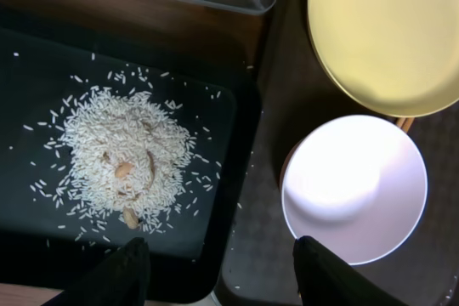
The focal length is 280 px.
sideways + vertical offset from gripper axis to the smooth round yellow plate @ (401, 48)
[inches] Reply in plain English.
In the gripper's own frame, pointing the fingers straight at the smooth round yellow plate @ (401, 48) calls for a shift of 6.7 inches to the right and 1.9 inches up.

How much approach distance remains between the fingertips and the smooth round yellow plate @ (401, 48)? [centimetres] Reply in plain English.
In the gripper's forward direction, the gap from the tips to the smooth round yellow plate @ (401, 48) measures 20.0 centimetres.

